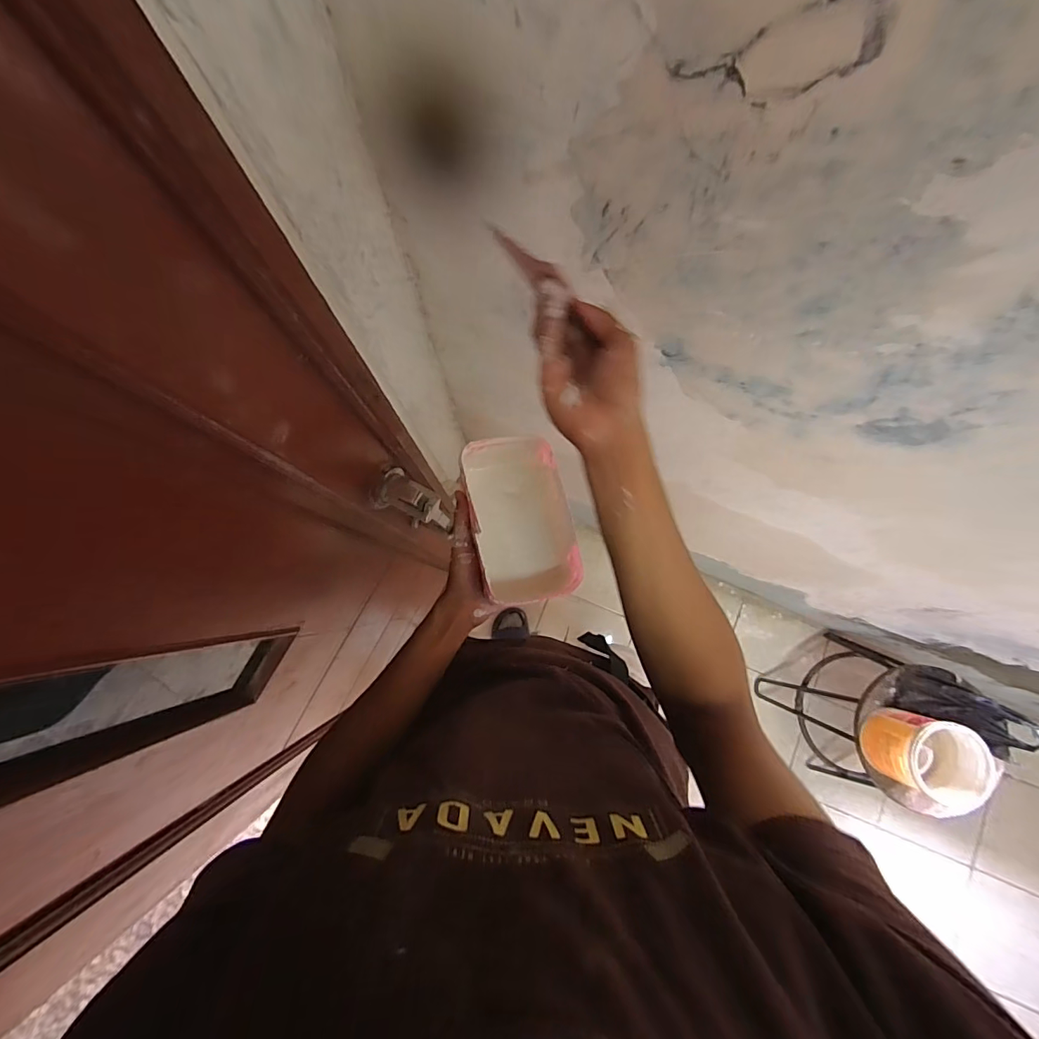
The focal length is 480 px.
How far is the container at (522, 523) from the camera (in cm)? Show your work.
Endpoints: (502, 437), (539, 602)
Physical size ≈ 19.5 cm
Apparent size = sqrt((539 - 502)^2 + (602 - 437)^2) = 169 px
Depth = focal length * physical size / apparent size = 480 * 19.5 / 169 = 55.4 cm
